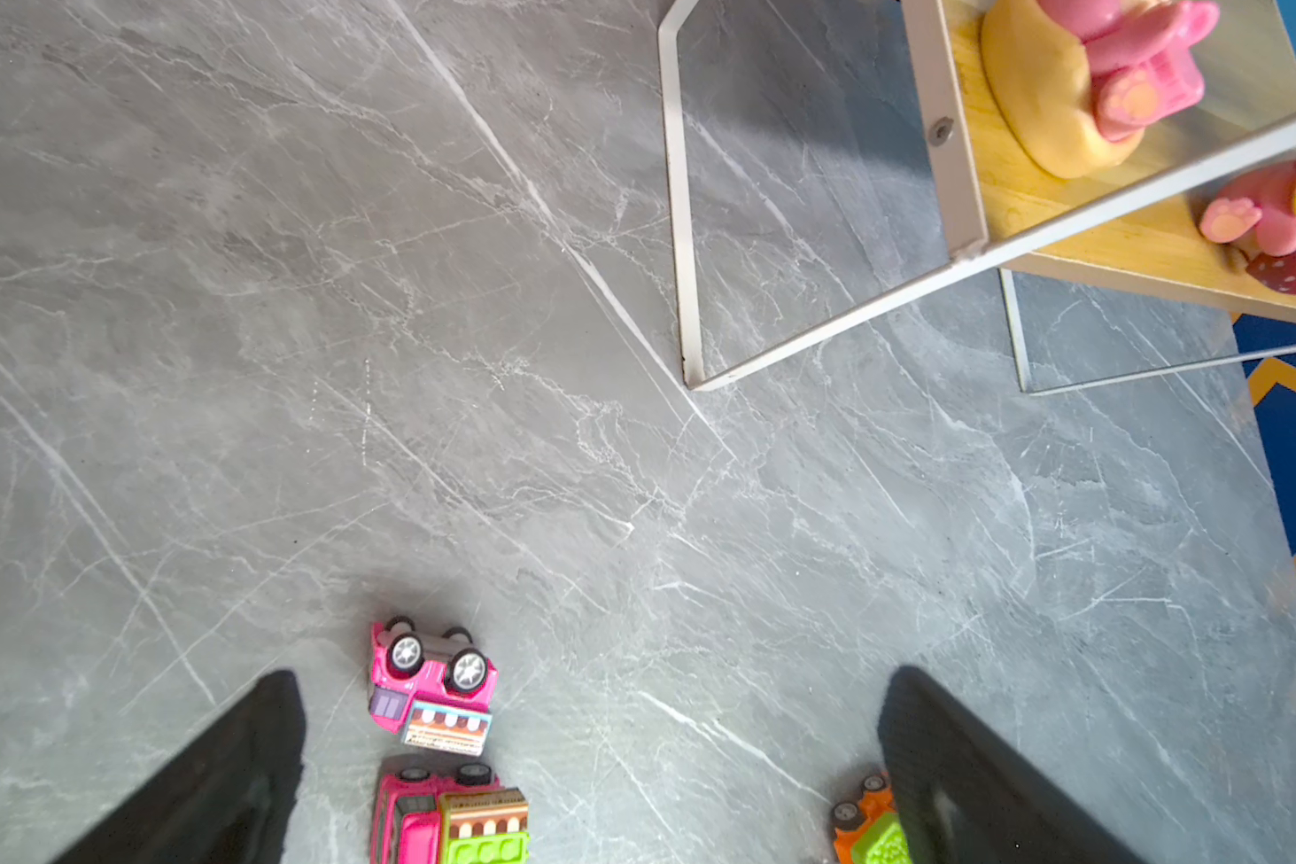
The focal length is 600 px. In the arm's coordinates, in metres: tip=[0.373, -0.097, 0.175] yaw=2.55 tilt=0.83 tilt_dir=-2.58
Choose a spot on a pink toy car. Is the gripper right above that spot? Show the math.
Pink toy car: pixel (433, 677)
Going straight down, the gripper lands at: (425, 610)
Gap right in the image ≈ 0.001 m
Gap up in the image ≈ -0.019 m
Image right, in the arm's axes = (cos(yaw), sin(yaw)) = (cos(2.55), sin(2.55)) = (-0.830, 0.558)
Image up, in the arm's axes = (-sin(yaw), cos(yaw)) = (-0.558, -0.830)
Move = gap right × image right + gap up × image up = 0.001 × (-0.830, 0.558) + (-0.019) × (-0.558, -0.830) = (0.010, 0.016) m
Goal = tip + move = (0.373, -0.097) + (0.010, 0.016) = (0.383, -0.081) m
Length of the move = √(0.010² + 0.016²) = 0.019 m
Lined up (within 0.02 m)? 0.019 < 0.02, so yes
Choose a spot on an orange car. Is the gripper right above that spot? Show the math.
Orange car: pixel (870, 844)
Going straight down, the gripper lands at: (425, 610)
Gap right in the image ≈ 0.199 m
Gap up in the image ≈ -0.101 m
Image right, in the arm's axes = (cos(yaw), sin(yaw)) = (cos(2.55), sin(2.55)) = (-0.830, 0.558)
Image up, in the arm's axes = (-sin(yaw), cos(yaw)) = (-0.558, -0.830)
Move = gap right × image right + gap up × image up = 0.199 × (-0.830, 0.558) + (-0.101) × (-0.558, -0.830) = (-0.109, 0.195) m
Goal = tip + move = (0.373, -0.097) + (-0.109, 0.195) = (0.264, 0.098) m
Length of the move = √((-0.109)² + 0.195²) = 0.223 m
Lined up (within 0.02 m)? 0.223 ≥ 0.02, so no
